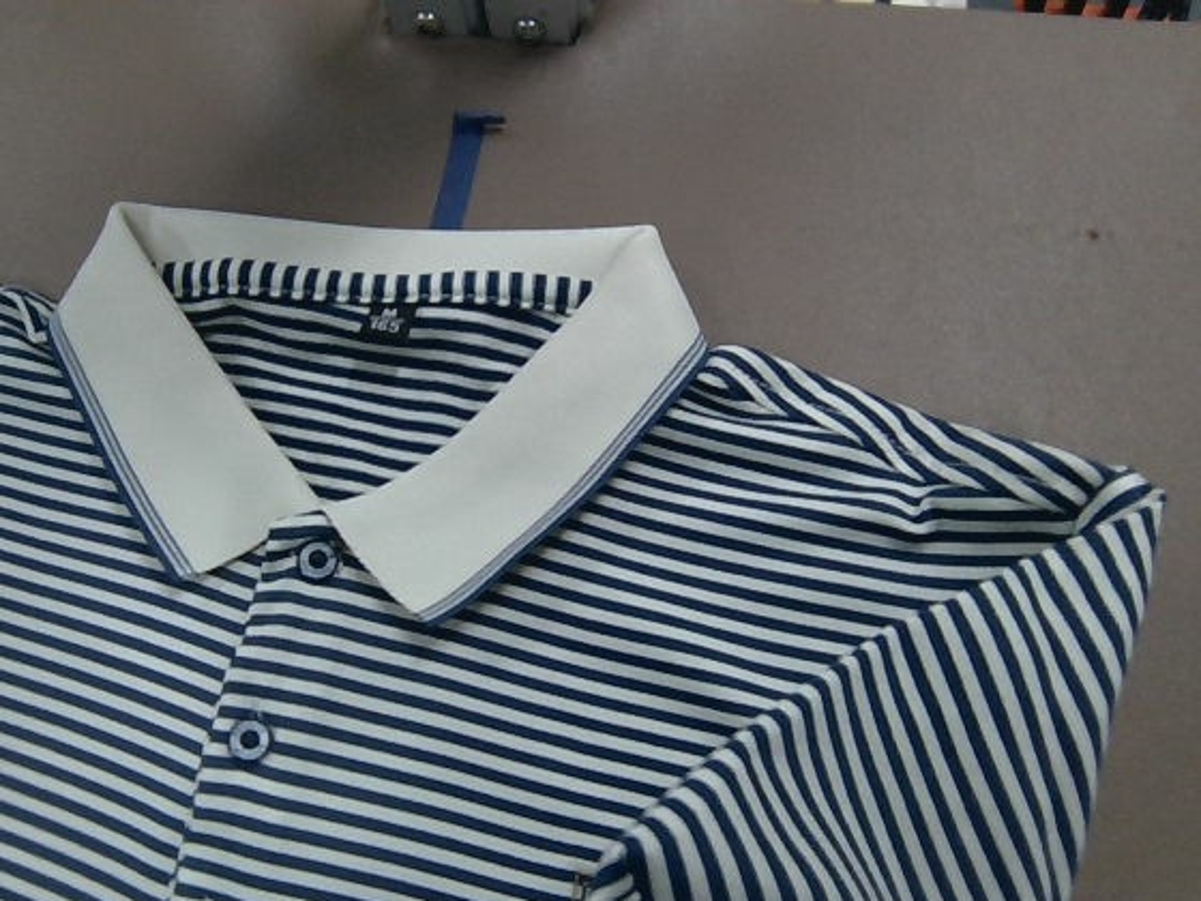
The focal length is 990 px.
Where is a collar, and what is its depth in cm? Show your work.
Pixel: (202, 473)
Opposite edges: (82, 403), (644, 429)
Size in the image = sqrt((644 - 82)^2 + (429 - 403)^2) = 563 px
Actual size ≈ 16.1 cm
Distance = focal length * actual size / size in the image = 990 * 16.1 / 563 = 28.3 cm
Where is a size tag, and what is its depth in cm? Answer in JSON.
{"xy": [389, 322], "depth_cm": 28.2}
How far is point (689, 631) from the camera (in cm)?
25.4
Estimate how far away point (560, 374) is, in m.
0.275
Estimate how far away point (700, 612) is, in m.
0.258
